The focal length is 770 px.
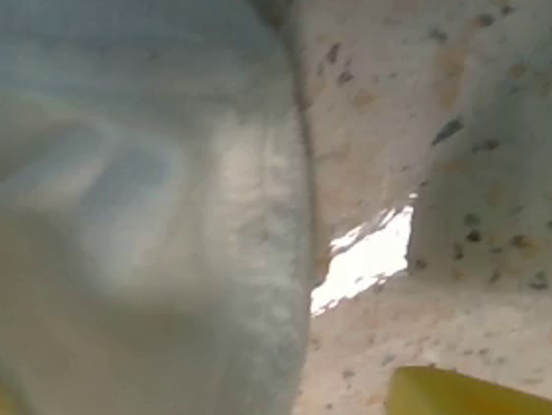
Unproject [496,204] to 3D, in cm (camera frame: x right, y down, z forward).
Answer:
(2.7, -0.1, 9.8)

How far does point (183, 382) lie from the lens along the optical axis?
5.10 inches

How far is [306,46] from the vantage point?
0.091 m

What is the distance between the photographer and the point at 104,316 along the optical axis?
123mm

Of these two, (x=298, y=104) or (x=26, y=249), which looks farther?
(x=26, y=249)

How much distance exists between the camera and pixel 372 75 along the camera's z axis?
0.091 meters

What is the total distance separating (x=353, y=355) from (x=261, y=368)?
15mm

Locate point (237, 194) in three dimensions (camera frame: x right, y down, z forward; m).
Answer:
(-0.005, -0.002, 0.101)

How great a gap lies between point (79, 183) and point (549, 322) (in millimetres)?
66

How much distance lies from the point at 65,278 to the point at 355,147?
2.05 inches

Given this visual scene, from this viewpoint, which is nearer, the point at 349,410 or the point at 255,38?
the point at 255,38

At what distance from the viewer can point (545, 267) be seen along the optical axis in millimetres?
102

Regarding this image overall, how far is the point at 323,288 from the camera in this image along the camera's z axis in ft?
0.366

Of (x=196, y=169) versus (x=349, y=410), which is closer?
(x=196, y=169)

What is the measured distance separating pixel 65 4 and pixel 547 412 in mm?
67

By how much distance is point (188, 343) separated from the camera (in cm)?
12.4

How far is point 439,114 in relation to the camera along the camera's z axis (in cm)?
9.2

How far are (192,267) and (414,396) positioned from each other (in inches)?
1.50

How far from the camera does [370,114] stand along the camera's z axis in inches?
3.71

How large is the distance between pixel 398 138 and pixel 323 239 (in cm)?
1.9

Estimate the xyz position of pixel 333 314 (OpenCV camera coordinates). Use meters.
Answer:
(0.008, 0.015, 0.114)
